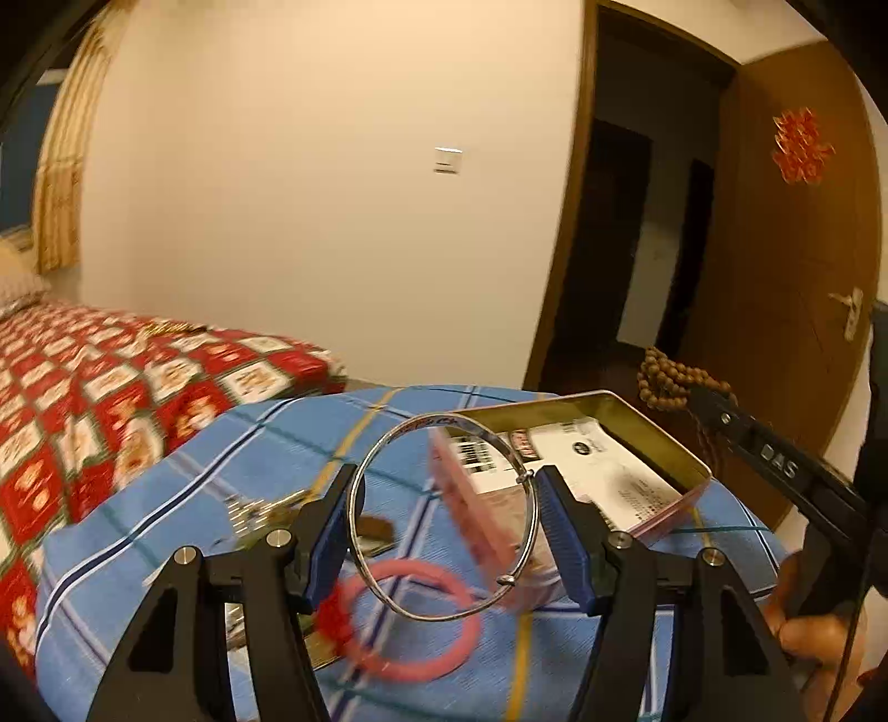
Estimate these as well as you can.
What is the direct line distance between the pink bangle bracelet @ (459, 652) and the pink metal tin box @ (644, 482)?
Approximately 22.3 centimeters
